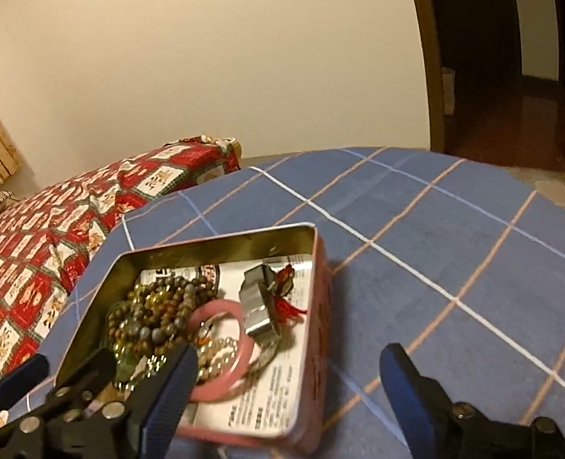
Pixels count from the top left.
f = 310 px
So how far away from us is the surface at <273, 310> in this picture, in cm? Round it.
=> 20 cm
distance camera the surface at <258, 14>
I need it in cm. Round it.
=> 110 cm
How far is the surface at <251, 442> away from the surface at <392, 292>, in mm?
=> 142 mm
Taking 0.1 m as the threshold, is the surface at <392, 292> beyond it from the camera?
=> yes
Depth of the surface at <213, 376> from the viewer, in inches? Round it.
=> 7 in
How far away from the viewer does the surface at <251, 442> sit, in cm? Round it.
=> 12 cm
